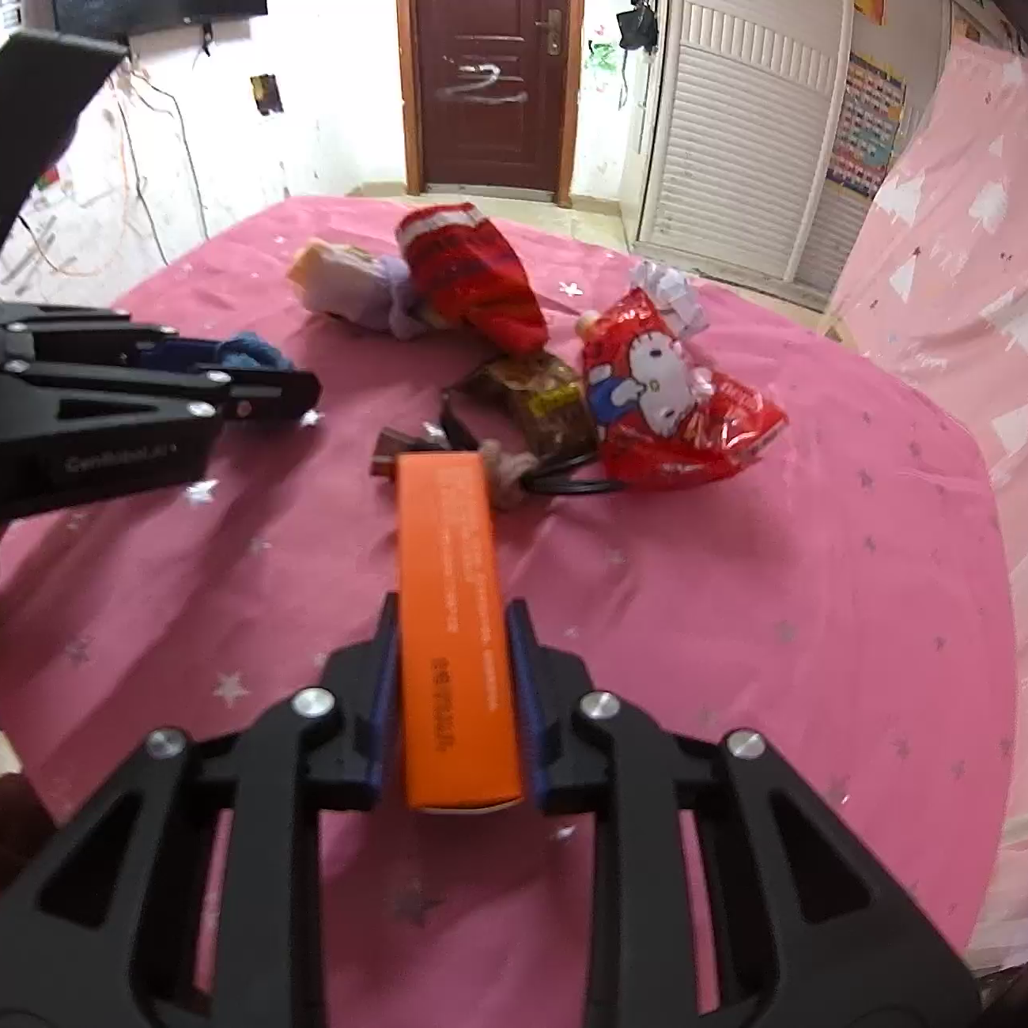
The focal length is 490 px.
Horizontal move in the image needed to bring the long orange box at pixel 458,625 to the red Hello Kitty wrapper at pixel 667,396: right.
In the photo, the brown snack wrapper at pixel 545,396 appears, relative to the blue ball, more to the right.
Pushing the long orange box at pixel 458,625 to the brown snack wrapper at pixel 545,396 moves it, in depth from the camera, farther
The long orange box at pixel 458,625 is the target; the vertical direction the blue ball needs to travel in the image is down.
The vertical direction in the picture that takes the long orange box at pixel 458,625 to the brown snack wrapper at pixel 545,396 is up.
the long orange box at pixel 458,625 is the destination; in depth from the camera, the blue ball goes closer
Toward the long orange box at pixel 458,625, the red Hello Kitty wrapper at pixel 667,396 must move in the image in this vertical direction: down.
